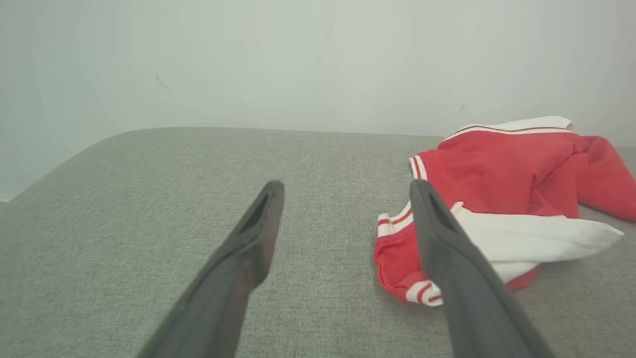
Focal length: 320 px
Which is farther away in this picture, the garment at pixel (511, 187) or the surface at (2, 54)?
surface at (2, 54)
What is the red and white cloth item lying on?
It is lying on a grey, fabric-like surface.
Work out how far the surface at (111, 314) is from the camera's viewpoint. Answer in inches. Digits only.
8.2
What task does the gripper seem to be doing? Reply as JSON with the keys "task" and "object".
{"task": "handling a crumpled garment, perhaps to pick it up or fold it", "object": "red and white garment"}
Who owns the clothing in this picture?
The photo doesn't show who owns it, so I can't tell.
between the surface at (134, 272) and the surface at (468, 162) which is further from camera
surface at (468, 162)
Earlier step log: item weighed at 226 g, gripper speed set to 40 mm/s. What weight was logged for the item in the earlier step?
226 g
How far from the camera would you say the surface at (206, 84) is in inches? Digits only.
24.1
